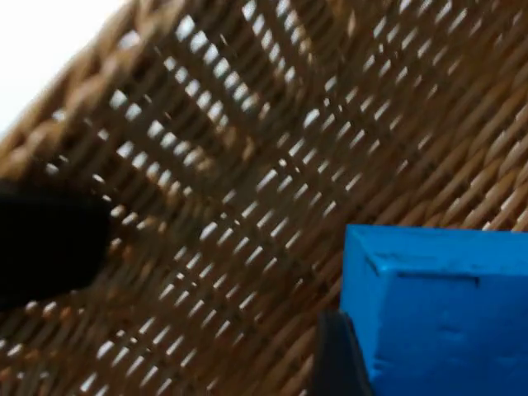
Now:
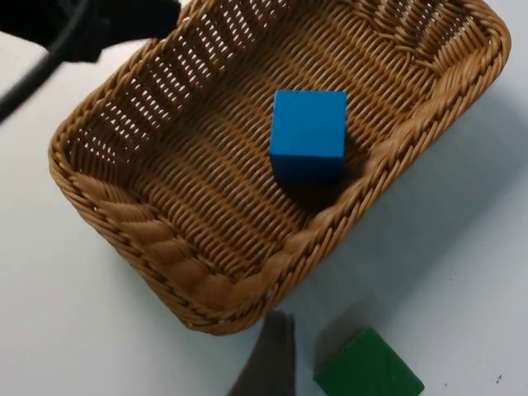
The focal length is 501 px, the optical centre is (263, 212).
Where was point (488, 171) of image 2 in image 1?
out of view
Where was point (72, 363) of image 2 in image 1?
out of view
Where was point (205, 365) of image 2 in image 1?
out of view
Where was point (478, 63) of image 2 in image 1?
out of view
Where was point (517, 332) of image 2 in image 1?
out of view
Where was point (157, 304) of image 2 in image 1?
out of view
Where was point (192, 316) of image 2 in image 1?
out of view
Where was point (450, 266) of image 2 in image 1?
out of view
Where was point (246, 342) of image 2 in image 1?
out of view
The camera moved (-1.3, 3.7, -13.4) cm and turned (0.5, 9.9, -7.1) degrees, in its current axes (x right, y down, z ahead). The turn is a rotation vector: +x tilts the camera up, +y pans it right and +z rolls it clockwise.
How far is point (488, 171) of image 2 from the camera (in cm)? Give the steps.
Same point in image 1: out of view, so can't triangulate
Depth ≈ 38.5 cm
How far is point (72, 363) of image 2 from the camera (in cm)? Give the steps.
Same point in image 1: out of view, so can't triangulate
Depth ≈ 37.9 cm
